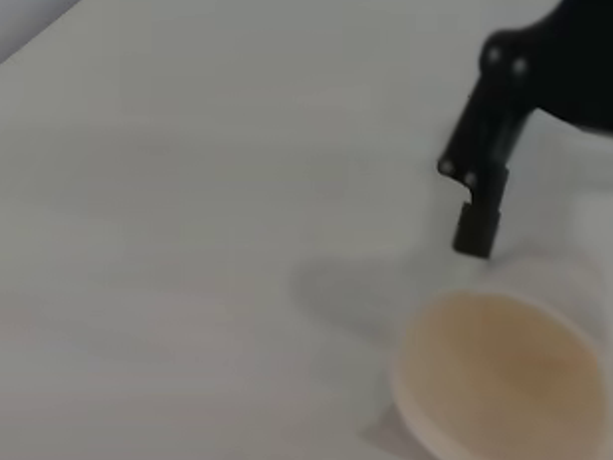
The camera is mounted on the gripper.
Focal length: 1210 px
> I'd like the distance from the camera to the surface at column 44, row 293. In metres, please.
0.528 m
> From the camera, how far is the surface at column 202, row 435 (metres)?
0.443 m
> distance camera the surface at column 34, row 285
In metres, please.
0.533 m
